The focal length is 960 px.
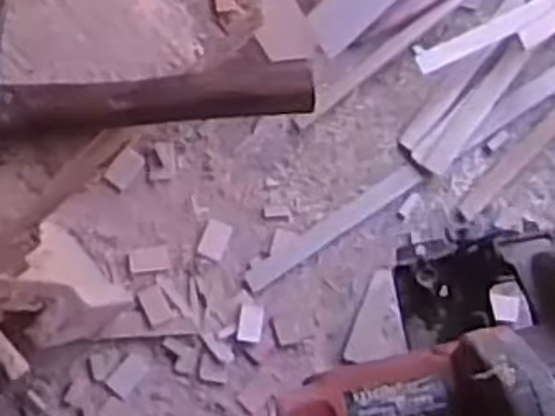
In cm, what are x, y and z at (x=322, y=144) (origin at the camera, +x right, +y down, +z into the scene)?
(6.5, -9.1, 138.1)

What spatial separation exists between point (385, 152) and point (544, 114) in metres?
0.237

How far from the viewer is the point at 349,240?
1354 millimetres

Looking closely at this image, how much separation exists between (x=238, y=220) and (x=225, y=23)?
0.639 m

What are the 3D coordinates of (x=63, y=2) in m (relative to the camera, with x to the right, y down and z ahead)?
(-0.152, -0.146, 0.689)

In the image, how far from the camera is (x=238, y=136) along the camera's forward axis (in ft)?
4.515

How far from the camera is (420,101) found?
4.509ft

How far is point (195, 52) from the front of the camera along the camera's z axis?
0.729m

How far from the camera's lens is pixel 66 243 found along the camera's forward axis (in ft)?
4.214

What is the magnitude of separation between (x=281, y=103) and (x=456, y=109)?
0.760 m

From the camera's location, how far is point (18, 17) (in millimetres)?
686

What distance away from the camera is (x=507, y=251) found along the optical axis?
0.641 metres

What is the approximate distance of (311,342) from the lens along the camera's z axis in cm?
132.7

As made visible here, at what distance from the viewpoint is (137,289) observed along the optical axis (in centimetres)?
132.7

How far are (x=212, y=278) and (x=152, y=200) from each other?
5.45 inches

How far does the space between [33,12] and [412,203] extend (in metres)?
0.779

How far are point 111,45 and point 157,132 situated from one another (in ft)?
2.255

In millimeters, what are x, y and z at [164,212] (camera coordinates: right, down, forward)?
(-159, 6, 1352)

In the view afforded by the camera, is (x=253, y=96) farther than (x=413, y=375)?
Yes
